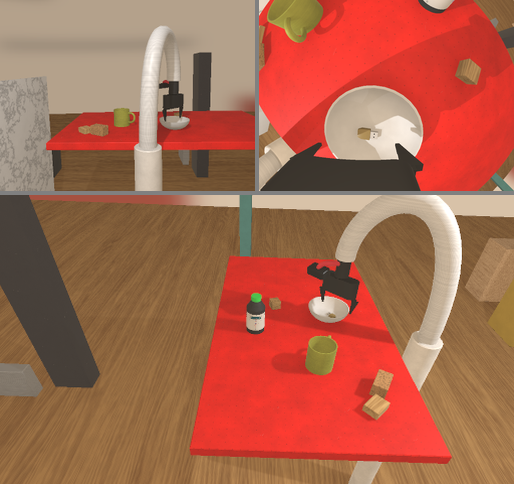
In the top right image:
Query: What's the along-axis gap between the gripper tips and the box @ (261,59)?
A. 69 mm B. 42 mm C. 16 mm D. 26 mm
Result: B. 42 mm
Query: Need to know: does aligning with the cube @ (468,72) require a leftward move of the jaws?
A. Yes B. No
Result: B. No
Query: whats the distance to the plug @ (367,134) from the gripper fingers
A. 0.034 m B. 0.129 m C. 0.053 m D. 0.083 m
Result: A. 0.034 m
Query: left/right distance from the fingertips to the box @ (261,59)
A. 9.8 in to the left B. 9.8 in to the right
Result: A. 9.8 in to the left
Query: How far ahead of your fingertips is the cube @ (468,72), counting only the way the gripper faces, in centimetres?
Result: 0.7 cm
